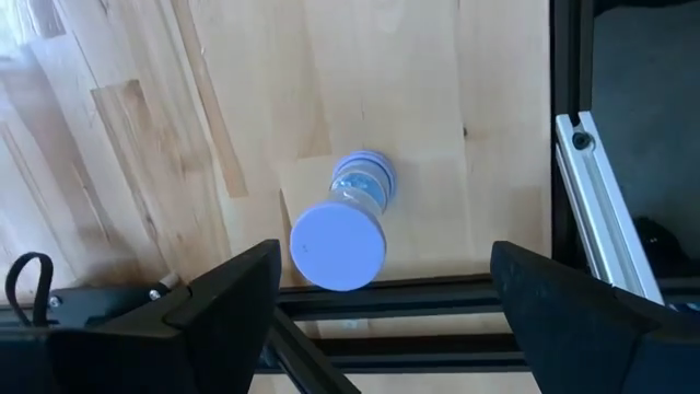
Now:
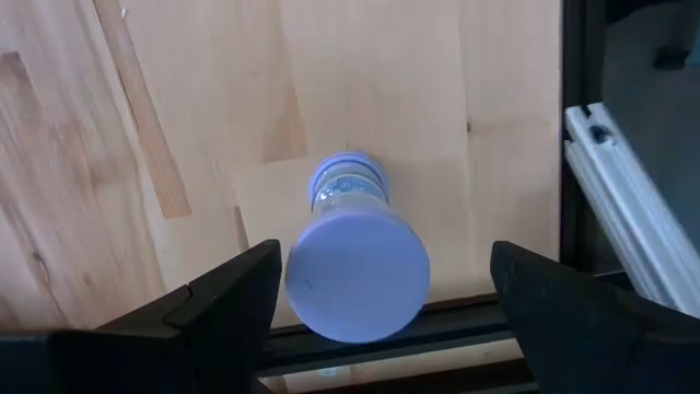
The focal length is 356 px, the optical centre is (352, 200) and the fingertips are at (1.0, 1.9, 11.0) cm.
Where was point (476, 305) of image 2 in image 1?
[473, 282]
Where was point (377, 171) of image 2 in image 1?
[385, 167]
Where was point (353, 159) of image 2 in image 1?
[366, 157]
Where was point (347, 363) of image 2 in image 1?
[363, 317]
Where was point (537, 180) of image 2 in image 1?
[530, 177]
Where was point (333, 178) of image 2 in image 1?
[346, 173]
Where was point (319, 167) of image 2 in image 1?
[340, 163]
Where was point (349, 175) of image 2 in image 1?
[358, 172]
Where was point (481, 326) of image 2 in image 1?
[478, 299]
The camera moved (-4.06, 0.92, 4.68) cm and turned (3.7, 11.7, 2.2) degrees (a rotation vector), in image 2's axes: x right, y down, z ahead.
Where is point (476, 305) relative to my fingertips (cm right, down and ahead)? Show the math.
Same point in image 1: (473, 282)
Lens distortion: small
Without the rotation = (473, 282) rotated by (-3.7, -11.7, -2.2) degrees = (401, 299)
Disparity in x = 401 - 476 = -75 px
Pixels from centre = 401 - 352 = 49 px
Depth = (focal length * move right - pixels from centre * move ahead) / disparity = (356 * (-4.06) - 49 * 4.68) / (-75) = (-1445.36 - 229.32) / (-75) = -1674.68 / (-75) = 22.3 cm
Right of the camera = (x - centre x) * depth / focal length = (476 - 352) * 22.3 / 356 = 7.8 cm
Down from the camera = (y - centre y) * depth / focal length = (305 - 200) * 22.3 / 356 = 6.6 cm
Offset = (right, down, depth) - fingertips = (7.8, 6.6, 22.3) - (1.0, 1.9, 11.0) = (6.8, 4.7, 11.3) cm
Would closing now pinch that exact spot? no
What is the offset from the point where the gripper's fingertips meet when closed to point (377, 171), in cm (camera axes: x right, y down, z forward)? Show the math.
Same point in image 1: (385, 167)
Lens distortion: small
Without the rotation = (385, 167) rotated by (-3.7, -11.7, -2.2) degrees = (311, 190)
Disparity in x = 311 - 377 = -66 px
Pixels from centre = 311 - 352 = -41 px
Depth = (focal length * move right - pixels from centre * move ahead) / disparity = (356 * (-4.06) - (-41) * 4.68) / (-66) = (-1445.36 - (-191.88)) / (-66) = -1253.48 / (-66) = 19.0 cm
Right of the camera = (x - centre x) * depth / focal length = (377 - 352) * 19.0 / 356 = 1.3 cm
Down from the camera = (y - centre y) * depth / focal length = (171 - 200) * 19.0 / 356 = -1.5 cm
Offset = (right, down, depth) - fingertips = (1.3, -1.5, 19.0) - (1.0, 1.9, 11.0) = (0.3, -3.4, 8.0) cm
Would closing now pinch that exact spot? no
